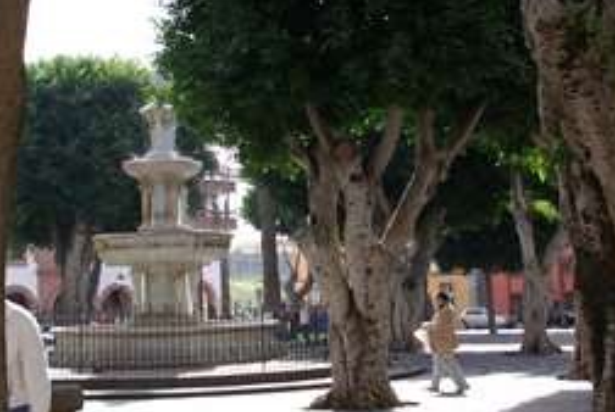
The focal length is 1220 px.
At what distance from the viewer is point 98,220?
45589mm

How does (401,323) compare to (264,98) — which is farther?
(401,323)

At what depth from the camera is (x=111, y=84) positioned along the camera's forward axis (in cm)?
4633

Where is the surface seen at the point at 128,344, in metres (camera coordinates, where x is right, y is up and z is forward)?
(-3.67, -2.83, 25.19)

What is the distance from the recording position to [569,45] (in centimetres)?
725

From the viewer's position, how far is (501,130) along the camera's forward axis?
18.6 meters

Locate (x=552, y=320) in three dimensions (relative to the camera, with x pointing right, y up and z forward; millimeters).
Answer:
(12342, -5741, 62428)

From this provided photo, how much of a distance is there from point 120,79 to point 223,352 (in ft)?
75.7

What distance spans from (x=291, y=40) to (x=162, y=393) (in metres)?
8.00

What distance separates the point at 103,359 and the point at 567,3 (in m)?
19.4

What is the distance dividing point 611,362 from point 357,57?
9.31 meters

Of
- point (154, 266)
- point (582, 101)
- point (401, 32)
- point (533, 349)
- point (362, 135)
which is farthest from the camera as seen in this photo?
point (533, 349)

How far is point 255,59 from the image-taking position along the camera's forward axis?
54.4 feet

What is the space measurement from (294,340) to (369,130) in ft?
43.6

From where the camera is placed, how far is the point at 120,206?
4548cm

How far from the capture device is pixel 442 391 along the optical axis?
2095 centimetres

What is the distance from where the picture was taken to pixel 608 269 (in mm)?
7388

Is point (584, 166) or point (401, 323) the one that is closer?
point (584, 166)

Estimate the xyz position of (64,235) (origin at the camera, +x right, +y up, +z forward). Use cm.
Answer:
(-919, -110, 4628)

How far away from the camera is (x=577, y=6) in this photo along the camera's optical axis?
719cm

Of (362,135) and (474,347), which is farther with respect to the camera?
(474,347)

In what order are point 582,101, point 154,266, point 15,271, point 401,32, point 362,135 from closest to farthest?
point 582,101 < point 401,32 < point 362,135 < point 154,266 < point 15,271

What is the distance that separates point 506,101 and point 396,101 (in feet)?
6.60
